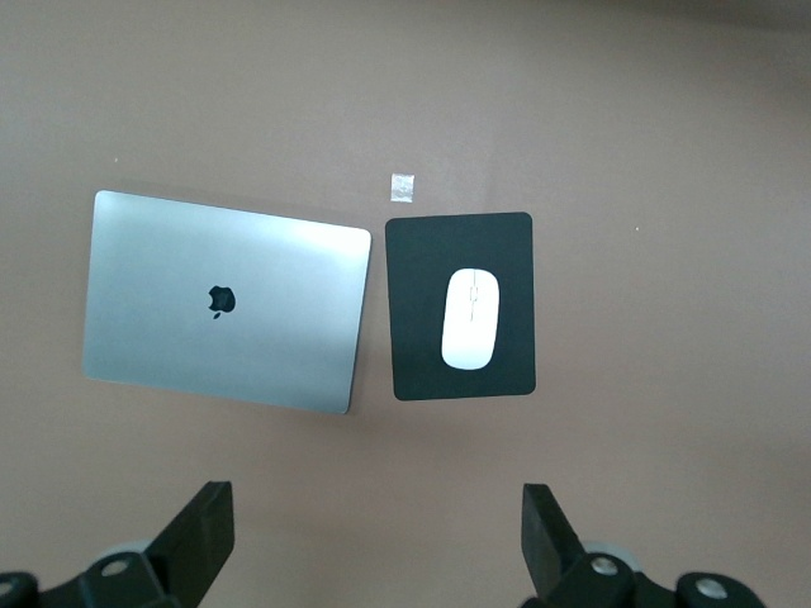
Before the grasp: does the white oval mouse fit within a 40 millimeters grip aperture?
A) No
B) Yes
A
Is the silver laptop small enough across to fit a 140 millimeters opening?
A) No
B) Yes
A
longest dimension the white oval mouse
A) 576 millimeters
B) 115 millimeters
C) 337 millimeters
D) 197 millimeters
B
